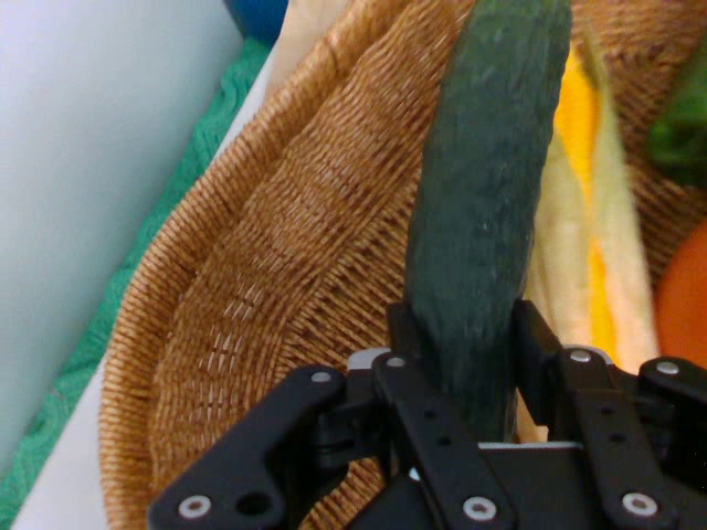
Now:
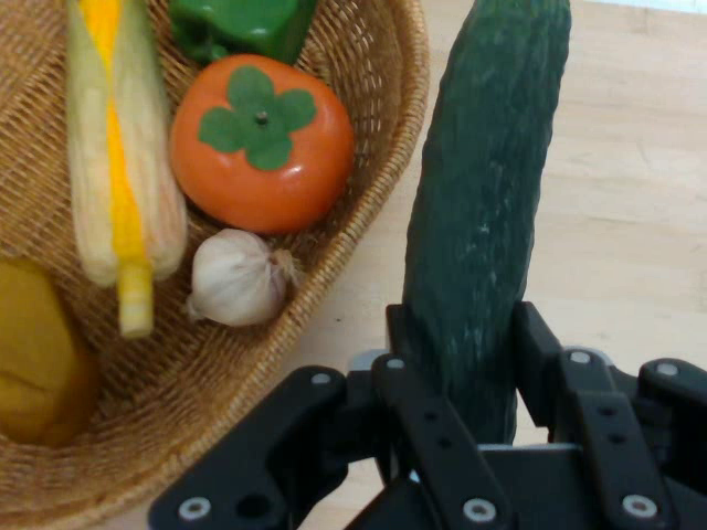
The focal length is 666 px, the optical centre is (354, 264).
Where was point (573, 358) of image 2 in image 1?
on the gripper
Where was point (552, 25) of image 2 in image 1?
moved
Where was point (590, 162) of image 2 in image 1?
out of view
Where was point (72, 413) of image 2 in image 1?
out of view
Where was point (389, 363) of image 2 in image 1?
on the gripper
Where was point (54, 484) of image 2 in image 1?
out of view
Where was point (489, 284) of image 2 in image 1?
moved
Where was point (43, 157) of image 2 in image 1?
hidden
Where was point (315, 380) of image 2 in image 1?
on the gripper
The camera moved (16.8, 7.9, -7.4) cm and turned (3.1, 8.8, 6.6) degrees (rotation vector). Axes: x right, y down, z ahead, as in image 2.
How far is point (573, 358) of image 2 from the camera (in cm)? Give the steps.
Match in image 1: it moves with the camera, so can't triangulate
Depth by eye ≈ 14.7 cm
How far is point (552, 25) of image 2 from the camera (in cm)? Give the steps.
Match in image 1: it moved, so can't triangulate
Depth by eye ≈ 17.9 cm
